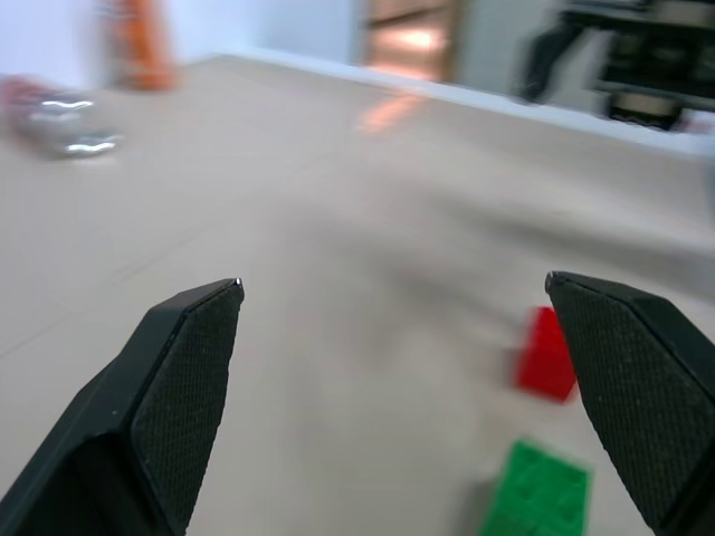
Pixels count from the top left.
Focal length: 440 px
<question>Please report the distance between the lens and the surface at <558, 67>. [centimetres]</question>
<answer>21.9 cm</answer>
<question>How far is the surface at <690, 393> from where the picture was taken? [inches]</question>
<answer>2.4 in</answer>
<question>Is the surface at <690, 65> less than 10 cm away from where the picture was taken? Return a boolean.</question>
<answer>false</answer>
